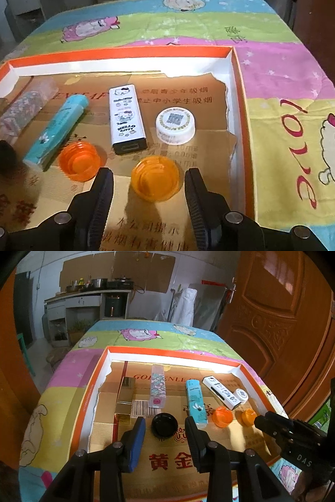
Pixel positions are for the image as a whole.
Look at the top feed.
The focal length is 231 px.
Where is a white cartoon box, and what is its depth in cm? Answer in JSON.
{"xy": [126, 120], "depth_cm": 17.8}
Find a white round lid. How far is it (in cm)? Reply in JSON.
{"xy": [176, 124], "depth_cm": 17.0}
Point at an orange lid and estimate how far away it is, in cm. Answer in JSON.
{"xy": [155, 181], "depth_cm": 14.3}
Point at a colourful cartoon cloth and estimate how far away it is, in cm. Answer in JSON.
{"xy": [304, 98], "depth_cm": 19.6}
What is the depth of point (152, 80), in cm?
24.1
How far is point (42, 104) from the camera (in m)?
0.23
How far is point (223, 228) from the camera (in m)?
0.07
